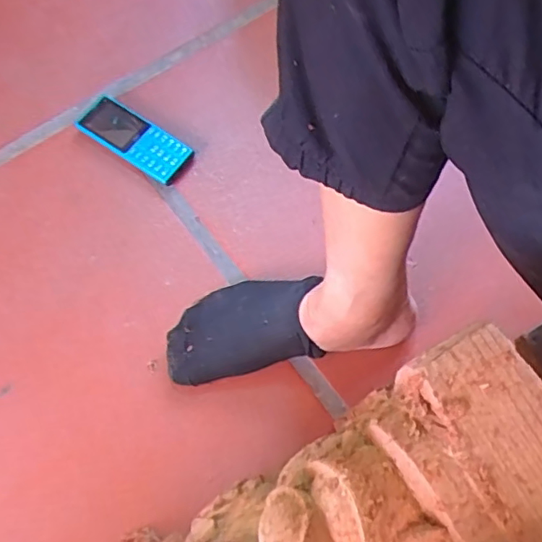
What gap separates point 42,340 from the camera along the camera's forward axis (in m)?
0.541

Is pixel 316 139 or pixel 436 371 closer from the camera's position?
pixel 436 371

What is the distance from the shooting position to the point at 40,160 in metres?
0.618

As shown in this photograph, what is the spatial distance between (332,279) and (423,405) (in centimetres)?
21.3

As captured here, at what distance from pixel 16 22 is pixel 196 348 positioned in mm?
450

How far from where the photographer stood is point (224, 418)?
519mm

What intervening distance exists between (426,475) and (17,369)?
16.58 inches

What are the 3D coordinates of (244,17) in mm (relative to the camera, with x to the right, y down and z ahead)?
(-32, -312, 696)

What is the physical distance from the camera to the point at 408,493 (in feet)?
0.792

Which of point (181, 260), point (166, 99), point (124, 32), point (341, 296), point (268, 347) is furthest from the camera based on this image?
point (124, 32)

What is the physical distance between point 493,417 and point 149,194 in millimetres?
455

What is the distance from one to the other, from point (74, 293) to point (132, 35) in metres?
0.371

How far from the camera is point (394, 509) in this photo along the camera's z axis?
0.236 meters

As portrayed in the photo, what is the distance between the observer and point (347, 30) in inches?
8.77

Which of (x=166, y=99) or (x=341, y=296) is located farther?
(x=166, y=99)

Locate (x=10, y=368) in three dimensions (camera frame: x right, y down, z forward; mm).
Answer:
(-243, 91, 527)

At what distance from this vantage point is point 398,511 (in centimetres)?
23.6

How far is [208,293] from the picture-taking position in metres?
0.560

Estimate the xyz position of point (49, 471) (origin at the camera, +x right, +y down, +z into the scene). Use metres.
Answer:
(-0.195, 0.176, 0.497)

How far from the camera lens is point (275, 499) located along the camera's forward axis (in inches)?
10.47

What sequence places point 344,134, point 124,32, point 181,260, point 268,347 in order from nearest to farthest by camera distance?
point 344,134, point 268,347, point 181,260, point 124,32

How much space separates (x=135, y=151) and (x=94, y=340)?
205 millimetres

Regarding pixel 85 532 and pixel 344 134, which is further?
pixel 85 532
